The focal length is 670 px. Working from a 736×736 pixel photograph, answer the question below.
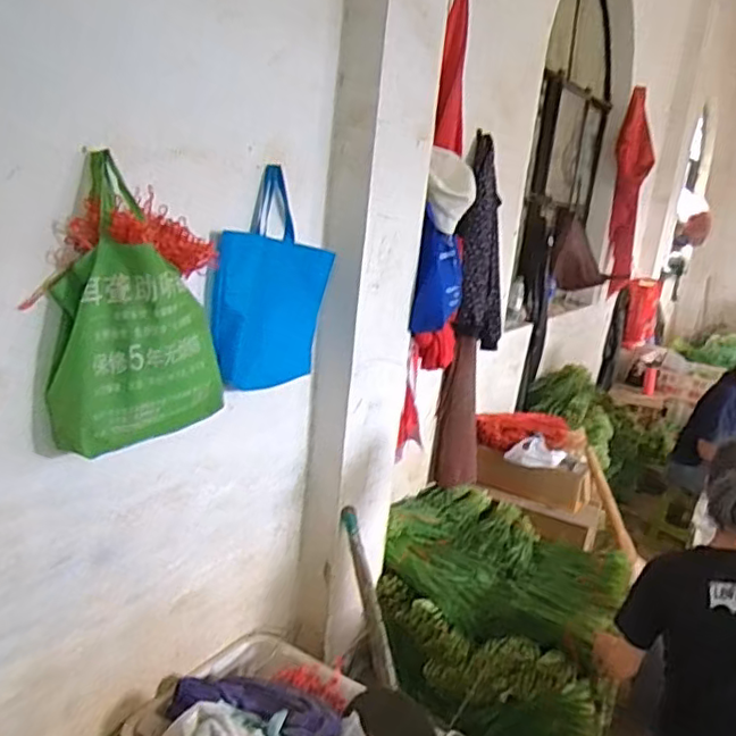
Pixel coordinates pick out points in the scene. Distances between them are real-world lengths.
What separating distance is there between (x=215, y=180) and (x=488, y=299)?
1137 millimetres

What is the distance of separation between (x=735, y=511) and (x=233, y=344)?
103.6cm

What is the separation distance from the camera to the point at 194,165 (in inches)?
45.07

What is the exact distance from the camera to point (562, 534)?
234.8 centimetres

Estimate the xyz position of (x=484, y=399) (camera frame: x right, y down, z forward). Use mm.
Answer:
(458, 123, 2634)

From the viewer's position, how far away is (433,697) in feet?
6.09

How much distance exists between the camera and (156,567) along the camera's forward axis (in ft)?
4.29

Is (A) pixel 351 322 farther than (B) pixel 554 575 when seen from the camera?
No

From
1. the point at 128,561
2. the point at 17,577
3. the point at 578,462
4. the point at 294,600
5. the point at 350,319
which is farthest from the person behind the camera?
the point at 578,462

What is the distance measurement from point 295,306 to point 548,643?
1.22 metres

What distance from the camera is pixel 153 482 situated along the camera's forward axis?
1.24m

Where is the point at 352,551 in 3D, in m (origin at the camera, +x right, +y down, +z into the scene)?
(-0.039, 0.469, 1.712)

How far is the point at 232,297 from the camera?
1258mm

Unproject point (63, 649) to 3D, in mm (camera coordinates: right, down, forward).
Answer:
(-528, 486, 1159)

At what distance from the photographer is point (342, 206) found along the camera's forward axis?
146.7cm

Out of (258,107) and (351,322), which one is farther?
(351,322)

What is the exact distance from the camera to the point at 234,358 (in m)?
1.29

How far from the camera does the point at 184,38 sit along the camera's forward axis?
107.0 centimetres

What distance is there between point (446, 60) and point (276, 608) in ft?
4.70

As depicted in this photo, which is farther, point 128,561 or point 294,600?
point 294,600

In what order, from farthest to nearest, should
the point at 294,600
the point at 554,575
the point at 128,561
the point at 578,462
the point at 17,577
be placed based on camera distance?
1. the point at 578,462
2. the point at 554,575
3. the point at 294,600
4. the point at 128,561
5. the point at 17,577

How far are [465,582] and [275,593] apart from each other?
605 millimetres

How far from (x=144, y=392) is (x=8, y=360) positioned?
0.20 metres
